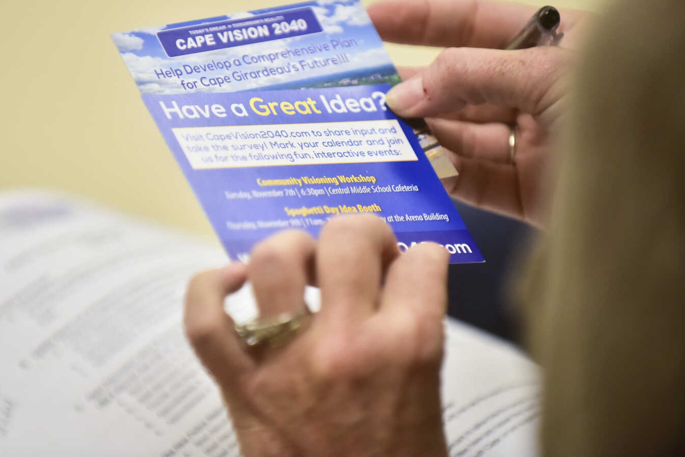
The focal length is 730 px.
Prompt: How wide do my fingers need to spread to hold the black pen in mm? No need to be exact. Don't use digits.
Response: twelve millimetres

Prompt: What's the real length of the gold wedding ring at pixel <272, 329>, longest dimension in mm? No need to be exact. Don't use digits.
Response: twenty-four millimetres

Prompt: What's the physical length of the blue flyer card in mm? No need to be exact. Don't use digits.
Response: one hundred fifty-six millimetres

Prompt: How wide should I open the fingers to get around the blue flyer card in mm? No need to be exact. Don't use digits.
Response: one hundred two millimetres

